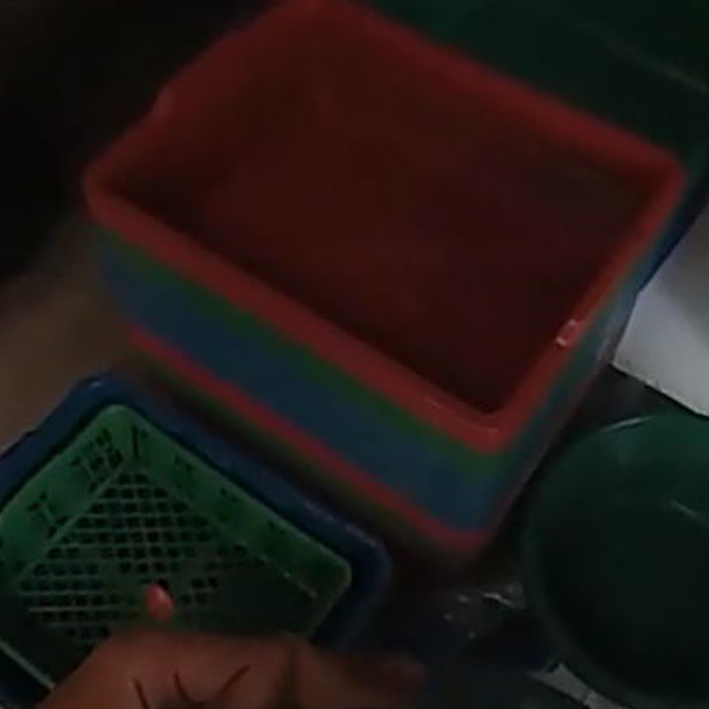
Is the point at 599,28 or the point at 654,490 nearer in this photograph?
the point at 654,490

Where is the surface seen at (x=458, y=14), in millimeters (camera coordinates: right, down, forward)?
(109, -359, 1166)

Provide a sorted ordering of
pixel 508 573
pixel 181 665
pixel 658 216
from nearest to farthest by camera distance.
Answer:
pixel 181 665
pixel 658 216
pixel 508 573

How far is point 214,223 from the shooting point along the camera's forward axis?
90.5 centimetres

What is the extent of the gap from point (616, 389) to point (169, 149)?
0.500 metres

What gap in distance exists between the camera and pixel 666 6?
1131 millimetres

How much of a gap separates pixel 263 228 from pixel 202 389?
0.485 ft

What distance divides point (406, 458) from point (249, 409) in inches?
5.92

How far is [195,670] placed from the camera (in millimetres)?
342

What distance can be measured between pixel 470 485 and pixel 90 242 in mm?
964

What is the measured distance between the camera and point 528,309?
0.942 meters

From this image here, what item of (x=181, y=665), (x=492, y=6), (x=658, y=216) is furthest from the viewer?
(x=492, y=6)

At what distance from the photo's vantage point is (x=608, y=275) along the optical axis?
2.605 ft

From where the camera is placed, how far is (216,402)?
37.82 inches

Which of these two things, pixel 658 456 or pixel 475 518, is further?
pixel 658 456

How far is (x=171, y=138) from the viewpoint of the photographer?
0.866 metres

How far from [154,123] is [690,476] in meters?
0.559

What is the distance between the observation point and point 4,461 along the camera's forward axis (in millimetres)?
962

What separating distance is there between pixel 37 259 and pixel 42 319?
0.315 feet

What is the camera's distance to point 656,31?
1.148 m

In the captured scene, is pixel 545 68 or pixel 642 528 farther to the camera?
pixel 545 68

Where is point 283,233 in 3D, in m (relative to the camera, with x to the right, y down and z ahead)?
(-0.059, -0.102, 0.940)

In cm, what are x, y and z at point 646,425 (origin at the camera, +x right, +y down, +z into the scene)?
(26.0, 6.3, 98.6)
